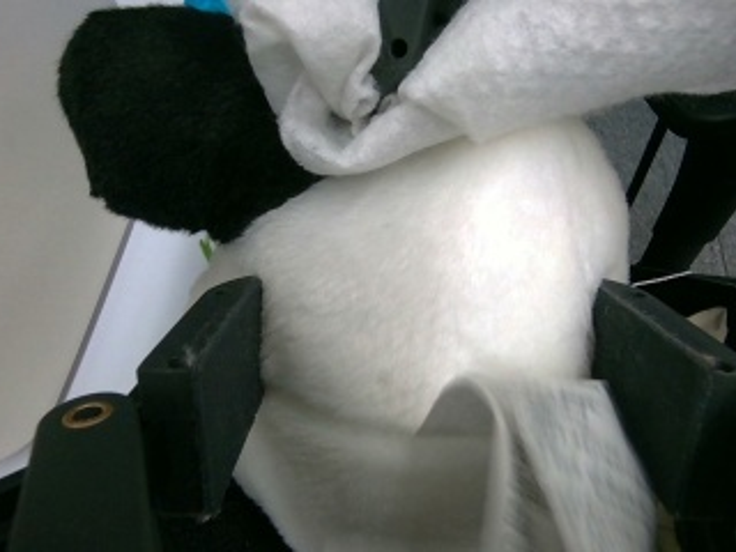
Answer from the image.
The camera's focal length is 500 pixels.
Which is closer to the camera if you compare the sewn-in care label near (560, 461) and the white plush near (442, 277)?
Answer:
the sewn-in care label
Work out whether the spot at pixel (42, 47) or the spot at pixel (353, 180) is the more distant one.
Answer:
the spot at pixel (42, 47)
How far into the scene is the spot at pixel (635, 132), counting from the camera (meters)?
Answer:
1.140 metres
For the spot at pixel (1, 182) and the spot at pixel (1, 470), whose distance to the camera is larger?
Answer:
the spot at pixel (1, 470)
Which one is more in the foreground, the spot at pixel (576, 488) or the spot at pixel (341, 327)?
Answer:
the spot at pixel (576, 488)
